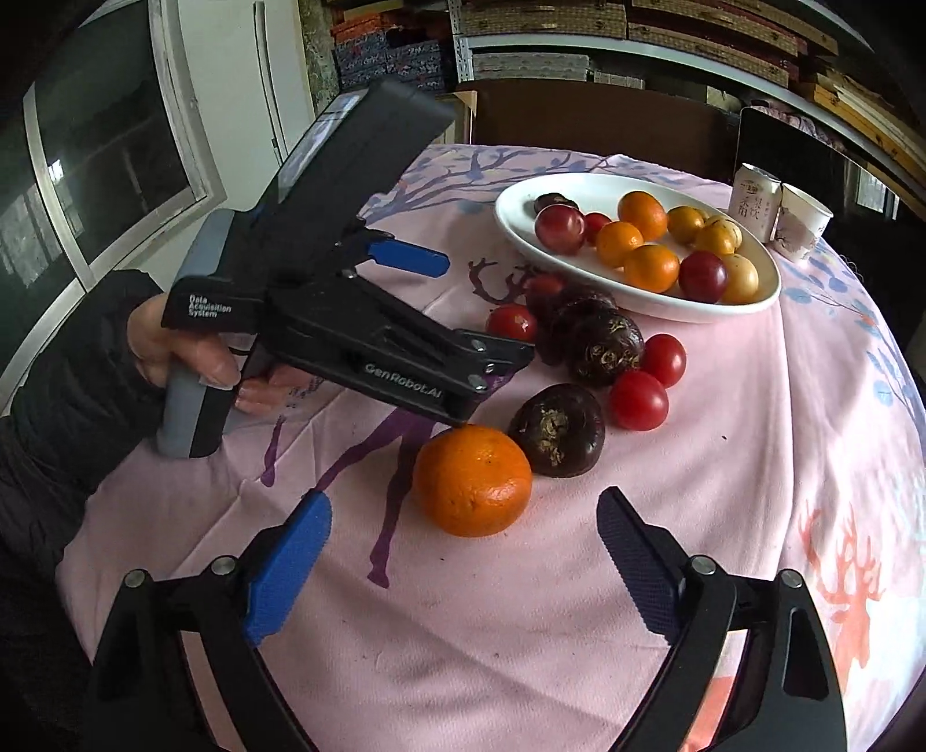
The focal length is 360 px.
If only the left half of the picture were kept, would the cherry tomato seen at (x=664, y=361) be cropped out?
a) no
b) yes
b
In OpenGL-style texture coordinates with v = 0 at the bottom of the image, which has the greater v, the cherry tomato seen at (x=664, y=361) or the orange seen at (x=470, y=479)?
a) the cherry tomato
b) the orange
a
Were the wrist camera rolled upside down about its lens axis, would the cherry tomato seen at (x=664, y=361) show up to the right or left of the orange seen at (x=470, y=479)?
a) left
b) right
a
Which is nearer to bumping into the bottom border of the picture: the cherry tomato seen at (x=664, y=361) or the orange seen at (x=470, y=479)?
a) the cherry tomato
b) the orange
b
